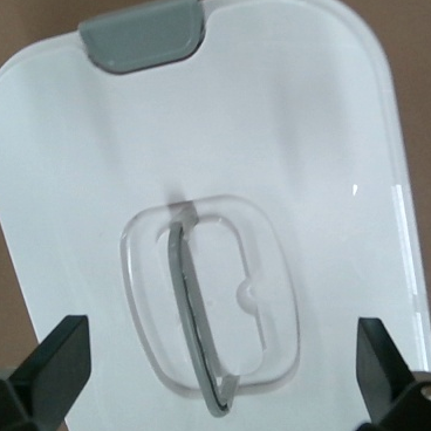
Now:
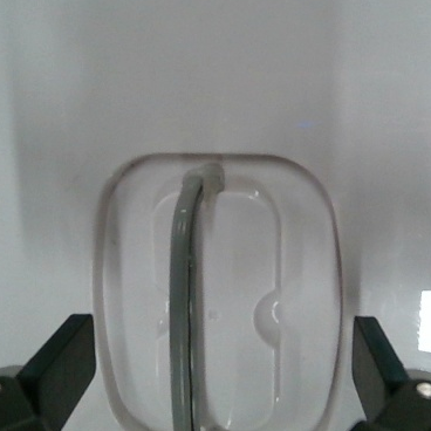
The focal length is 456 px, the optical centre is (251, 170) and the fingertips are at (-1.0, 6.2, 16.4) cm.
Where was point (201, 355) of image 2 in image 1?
[208, 330]
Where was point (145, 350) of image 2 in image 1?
[171, 335]
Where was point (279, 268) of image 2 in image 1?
[246, 264]
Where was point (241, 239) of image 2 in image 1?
[217, 251]
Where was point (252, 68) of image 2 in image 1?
[199, 143]
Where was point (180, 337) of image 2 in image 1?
[188, 322]
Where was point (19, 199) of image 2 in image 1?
[67, 254]
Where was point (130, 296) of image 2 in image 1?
[153, 302]
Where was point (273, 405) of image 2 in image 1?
[262, 353]
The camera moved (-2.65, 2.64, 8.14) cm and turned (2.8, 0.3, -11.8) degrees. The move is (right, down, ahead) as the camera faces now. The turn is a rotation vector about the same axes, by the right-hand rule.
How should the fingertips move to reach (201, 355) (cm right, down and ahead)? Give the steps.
Same point in image 1: (208, 330)
Lens distortion: small
With the camera's turn undone = (208, 330) rotated by (-2.8, -0.3, 11.8) degrees = (170, 343)
Disparity in x = 170 − 201 = -31 px
Pixels from centre = 170 − 251 = -81 px
Depth = (focal length × move right − pixels from centre × move ahead) / disparity = (456 × (-2.65) − (-81) × 8.14) / (-31) = (-1208.4 − (-659.34)) / (-31) = -549.06 / (-31) = 17.7 cm
Right of the camera = (x − centre x) × depth / focal length = (201 − 251) × 17.7 / 456 = -1.9 cm
Down from the camera = (y − centre y) × depth / focal length = (355 − 170) × 17.7 / 456 = 7.2 cm
From the fingertips = (right, down, depth) − fingertips = (-1.9, 7.2, 17.7) − (-1.0, 6.2, 16.4) = (-0.9, 1.0, 1.3) cm
Between the fingers? maybe
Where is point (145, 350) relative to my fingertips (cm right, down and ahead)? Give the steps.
Same point in image 1: (171, 335)
Lens distortion: small, but the point shifts too little to triangulate reliably
Depth ≈ 18.0 cm
Right of the camera = (x − centre x) × depth / focal length = (145 − 251) × 18.0 / 456 = -4.2 cm
Down from the camera = (y − centre y) × depth / focal length = (350 − 170) × 18.0 / 456 = 7.1 cm
From the fingertips = (right, down, depth) − fingertips = (-4.2, 7.1, 18.0) − (-1.0, 6.2, 16.4) = (-3.2, 0.9, 1.6) cm
Between the fingers? maybe
